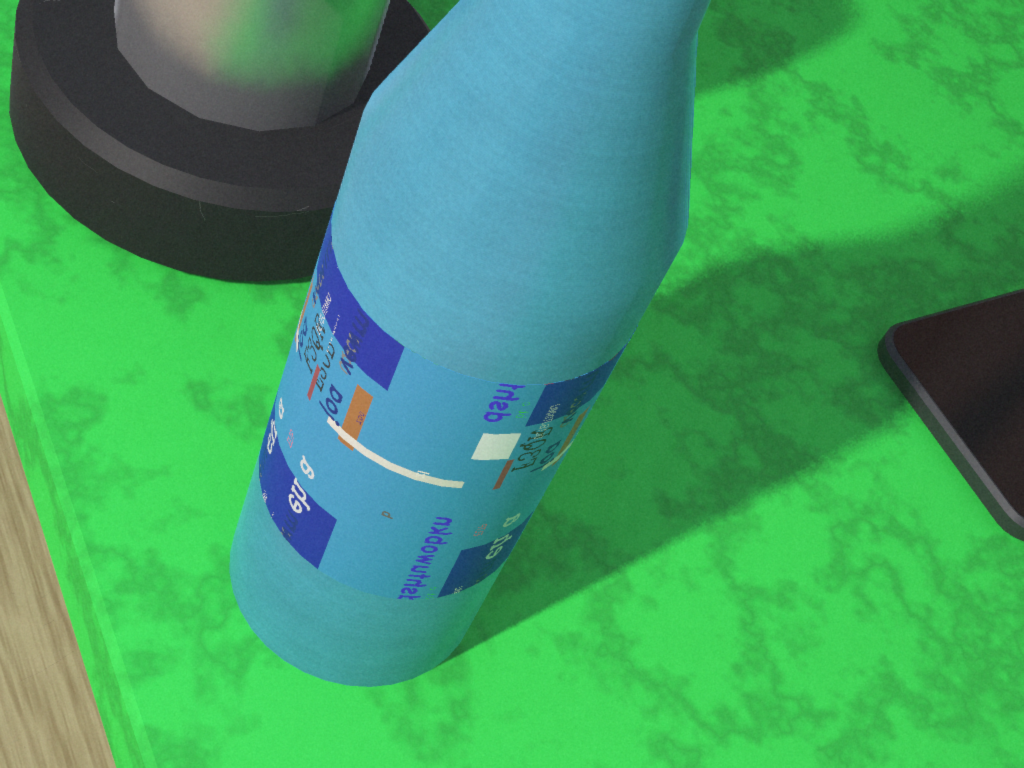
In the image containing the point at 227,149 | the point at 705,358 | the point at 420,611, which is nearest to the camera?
the point at 420,611

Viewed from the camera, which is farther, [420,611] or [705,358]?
[705,358]

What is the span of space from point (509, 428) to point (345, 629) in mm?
79

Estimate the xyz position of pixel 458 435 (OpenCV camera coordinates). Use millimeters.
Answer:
(-10, 9, 291)

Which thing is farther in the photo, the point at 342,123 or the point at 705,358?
the point at 705,358

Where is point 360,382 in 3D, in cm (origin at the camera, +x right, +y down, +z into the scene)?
(-2.7, 0.0, 29.1)

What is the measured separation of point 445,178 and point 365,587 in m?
0.11

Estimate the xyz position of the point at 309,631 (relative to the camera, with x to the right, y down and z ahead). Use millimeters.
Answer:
(-44, 54, 351)

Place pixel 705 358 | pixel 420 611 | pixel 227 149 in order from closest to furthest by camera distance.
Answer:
pixel 420 611
pixel 227 149
pixel 705 358

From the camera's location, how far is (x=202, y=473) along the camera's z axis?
0.39 meters

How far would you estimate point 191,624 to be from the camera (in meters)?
0.36

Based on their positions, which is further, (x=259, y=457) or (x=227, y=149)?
(x=227, y=149)

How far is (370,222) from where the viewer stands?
269 millimetres

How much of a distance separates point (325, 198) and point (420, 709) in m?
0.13

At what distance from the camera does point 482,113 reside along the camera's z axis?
0.25m

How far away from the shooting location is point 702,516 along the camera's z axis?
425 mm

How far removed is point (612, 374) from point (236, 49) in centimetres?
13.5

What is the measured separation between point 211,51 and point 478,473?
151 millimetres

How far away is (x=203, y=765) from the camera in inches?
13.52

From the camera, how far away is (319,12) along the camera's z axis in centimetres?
38.8

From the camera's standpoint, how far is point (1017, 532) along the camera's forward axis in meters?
0.45

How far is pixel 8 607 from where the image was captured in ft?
3.50

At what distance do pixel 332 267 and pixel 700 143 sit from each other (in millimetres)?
256
